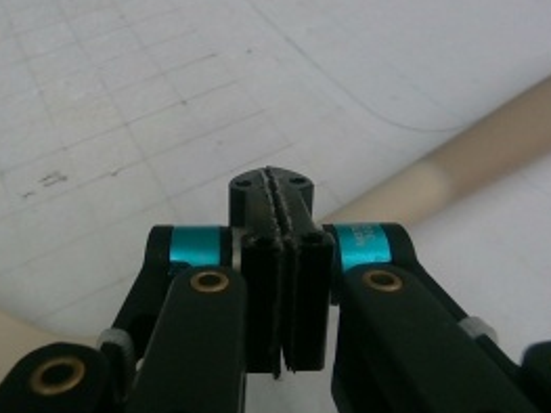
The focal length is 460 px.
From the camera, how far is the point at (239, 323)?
The depth is 59 millimetres.
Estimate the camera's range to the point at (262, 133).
Roughly 163 millimetres.
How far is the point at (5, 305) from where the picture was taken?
I'd estimate 121 millimetres.
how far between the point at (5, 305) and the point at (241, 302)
Best guess: 93 millimetres.
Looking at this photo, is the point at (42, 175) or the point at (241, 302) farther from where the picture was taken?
Farther: the point at (42, 175)
